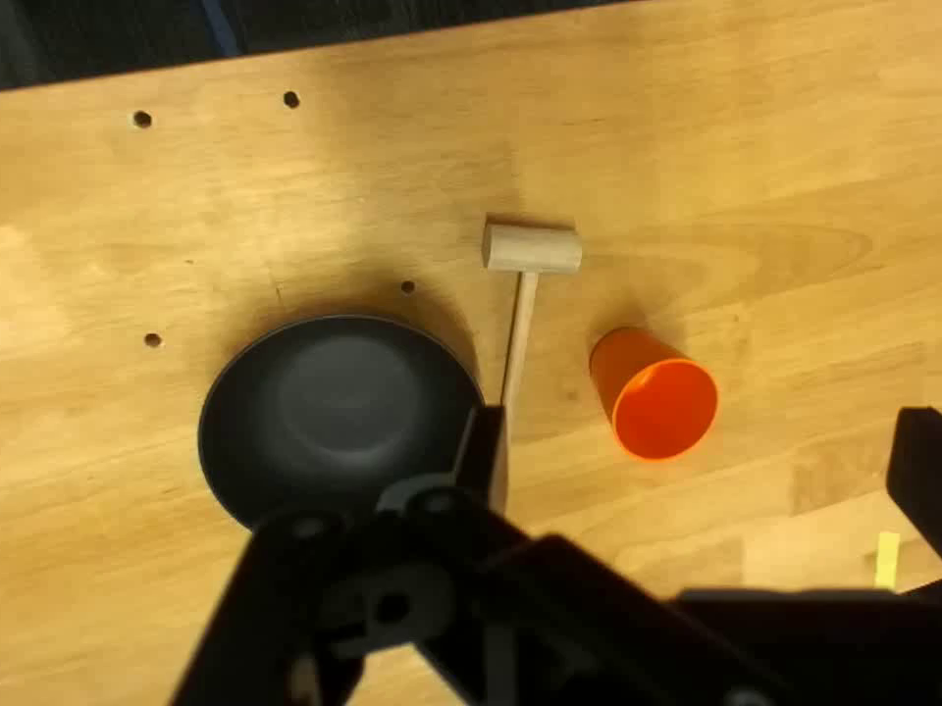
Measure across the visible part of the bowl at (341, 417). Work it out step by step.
True size ≈ 16.9 cm
Opposite edges: (198, 439), (478, 391)
Size in pixels = √((478 − 198)² + (439 − 391)²) = 284 px
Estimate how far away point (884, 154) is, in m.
0.551
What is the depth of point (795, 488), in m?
0.664
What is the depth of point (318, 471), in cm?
50.9
